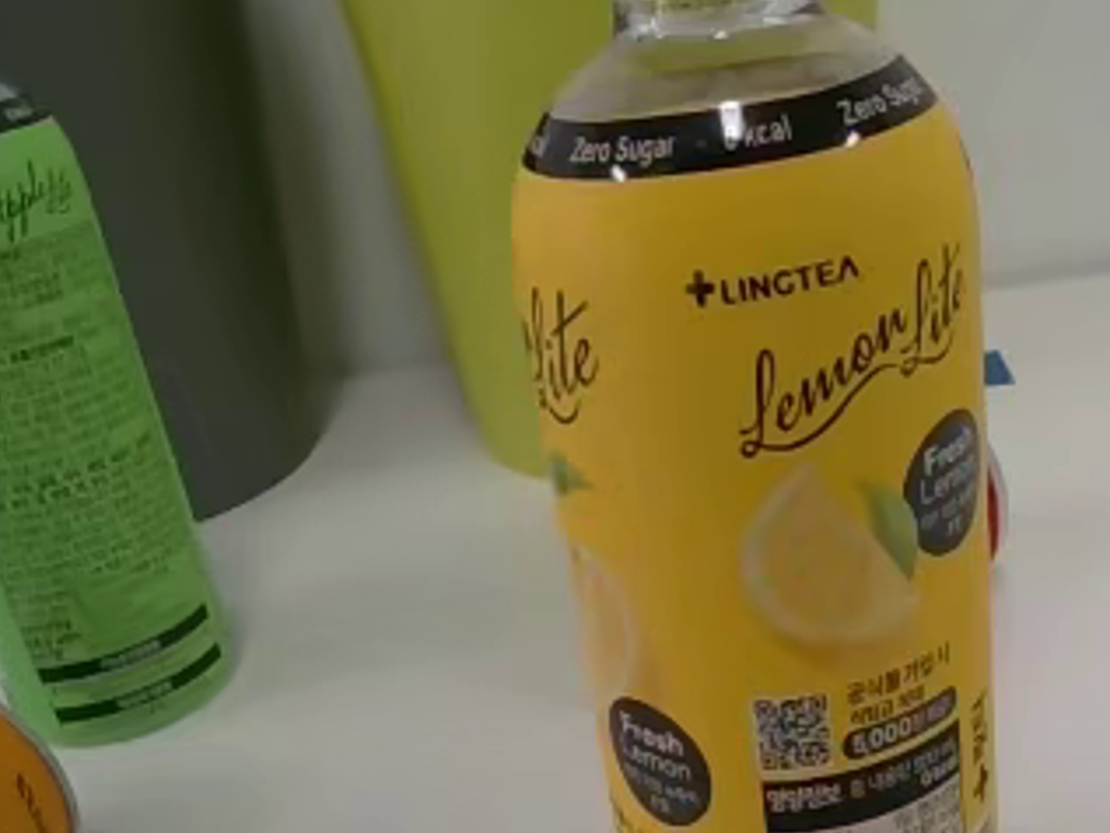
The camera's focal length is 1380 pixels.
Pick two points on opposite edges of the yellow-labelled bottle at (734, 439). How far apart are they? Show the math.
Real span ≈ 5.9 cm
Endpoints: (547, 450), (981, 426)
Apparent span = √((981 − 547)² + (450 − 426)²) = 435 px
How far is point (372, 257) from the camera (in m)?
0.612
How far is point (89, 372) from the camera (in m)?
0.345
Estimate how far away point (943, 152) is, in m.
0.168
